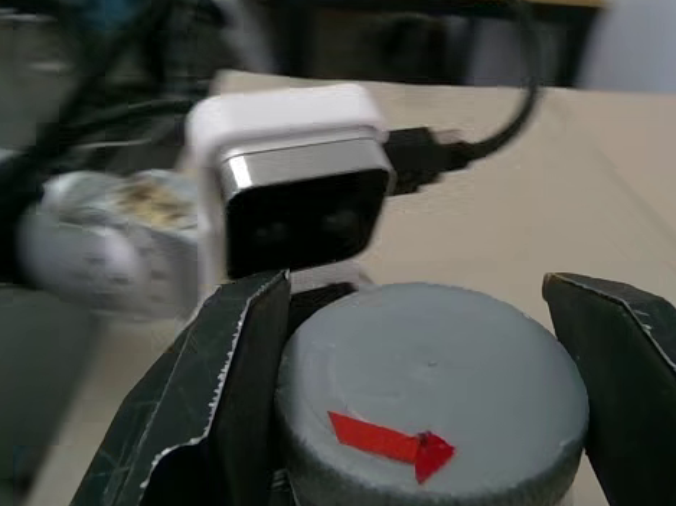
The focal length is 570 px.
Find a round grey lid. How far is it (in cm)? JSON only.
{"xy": [412, 359], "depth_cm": 8.5}
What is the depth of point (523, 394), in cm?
8.0
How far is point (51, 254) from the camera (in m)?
0.24
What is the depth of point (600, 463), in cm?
8.1
